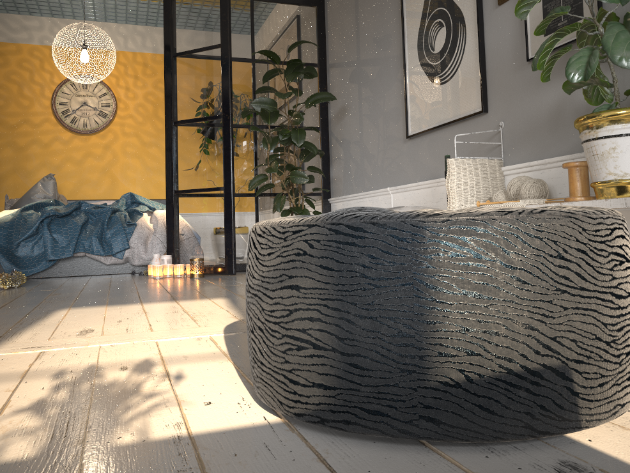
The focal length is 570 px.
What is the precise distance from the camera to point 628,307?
89 centimetres

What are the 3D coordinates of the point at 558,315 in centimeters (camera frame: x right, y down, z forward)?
(34, 11, 80)

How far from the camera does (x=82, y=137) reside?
6.77 meters

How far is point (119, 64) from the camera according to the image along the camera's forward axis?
22.6 ft

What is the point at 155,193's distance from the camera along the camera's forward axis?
7.05 metres

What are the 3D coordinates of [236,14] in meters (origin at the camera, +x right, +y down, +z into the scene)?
(-0.67, -1.89, 4.69)

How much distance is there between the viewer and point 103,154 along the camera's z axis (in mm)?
6842

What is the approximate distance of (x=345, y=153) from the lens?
461 centimetres

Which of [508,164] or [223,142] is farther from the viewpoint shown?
[223,142]

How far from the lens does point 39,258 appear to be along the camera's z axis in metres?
4.58

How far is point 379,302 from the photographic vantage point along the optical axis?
0.81 m

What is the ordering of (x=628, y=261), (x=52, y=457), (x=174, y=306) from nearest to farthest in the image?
(x=52, y=457), (x=628, y=261), (x=174, y=306)

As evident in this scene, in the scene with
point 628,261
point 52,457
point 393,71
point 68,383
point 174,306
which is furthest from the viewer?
point 393,71

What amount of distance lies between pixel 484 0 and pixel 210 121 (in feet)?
7.52

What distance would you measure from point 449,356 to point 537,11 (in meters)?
2.15

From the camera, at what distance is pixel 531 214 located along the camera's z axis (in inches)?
31.8

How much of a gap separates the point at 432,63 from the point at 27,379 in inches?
107

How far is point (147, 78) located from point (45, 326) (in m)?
5.54

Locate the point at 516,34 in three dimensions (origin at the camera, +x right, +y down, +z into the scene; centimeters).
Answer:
(95, -94, 258)

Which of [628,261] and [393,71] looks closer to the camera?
[628,261]

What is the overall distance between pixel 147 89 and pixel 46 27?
134 centimetres

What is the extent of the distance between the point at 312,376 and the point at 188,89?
12.9 ft

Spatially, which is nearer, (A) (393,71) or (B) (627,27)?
(B) (627,27)
